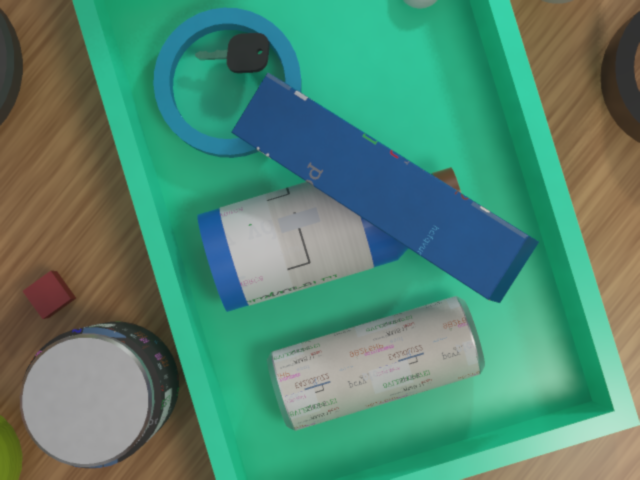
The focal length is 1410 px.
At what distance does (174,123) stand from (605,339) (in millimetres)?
309

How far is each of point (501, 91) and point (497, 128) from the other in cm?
2.8

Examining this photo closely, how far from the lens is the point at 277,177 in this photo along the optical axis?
0.95 metres

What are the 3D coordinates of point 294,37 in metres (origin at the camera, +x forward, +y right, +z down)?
(0.949, -0.017, -0.136)

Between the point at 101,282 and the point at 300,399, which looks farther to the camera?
the point at 101,282

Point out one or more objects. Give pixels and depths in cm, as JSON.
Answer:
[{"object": "key", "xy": [242, 53], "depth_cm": 92.0}, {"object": "box", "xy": [385, 189], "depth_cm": 83.9}]

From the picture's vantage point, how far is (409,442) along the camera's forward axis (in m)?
0.94

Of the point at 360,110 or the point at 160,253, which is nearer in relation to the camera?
the point at 160,253

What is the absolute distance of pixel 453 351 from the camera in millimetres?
891

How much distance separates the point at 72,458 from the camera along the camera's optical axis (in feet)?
2.66

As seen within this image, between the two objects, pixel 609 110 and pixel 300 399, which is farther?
pixel 609 110

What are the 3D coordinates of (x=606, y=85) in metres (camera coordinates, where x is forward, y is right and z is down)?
(0.934, 0.189, -0.102)

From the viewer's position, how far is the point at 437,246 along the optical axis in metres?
0.82

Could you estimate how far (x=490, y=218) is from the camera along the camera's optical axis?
816 millimetres

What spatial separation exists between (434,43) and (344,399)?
0.25 meters

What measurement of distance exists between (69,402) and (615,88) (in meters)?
0.40

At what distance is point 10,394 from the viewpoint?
946 mm

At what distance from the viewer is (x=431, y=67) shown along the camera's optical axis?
94.9 cm
